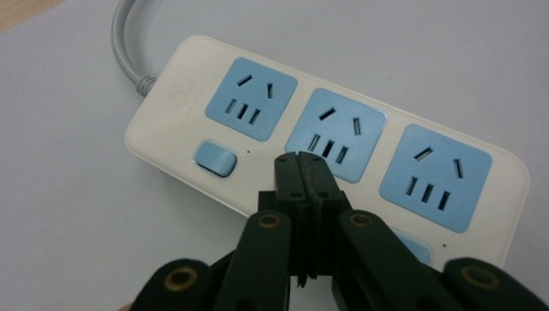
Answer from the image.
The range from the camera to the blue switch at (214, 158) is 5in.
